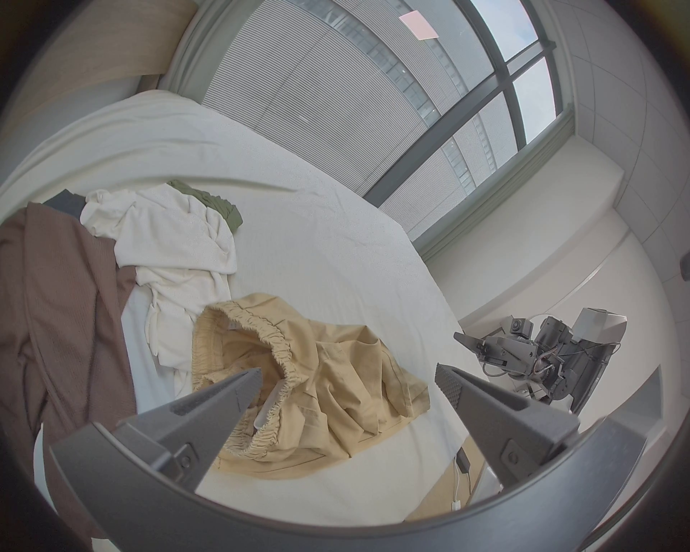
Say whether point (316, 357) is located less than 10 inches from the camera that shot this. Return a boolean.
true
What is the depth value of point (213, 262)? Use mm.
222 millimeters
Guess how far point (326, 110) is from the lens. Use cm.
94.5 centimeters
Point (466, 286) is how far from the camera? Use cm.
175.7 centimeters
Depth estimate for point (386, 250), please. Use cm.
87.1 centimeters
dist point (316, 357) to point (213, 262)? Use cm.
18.5 centimeters
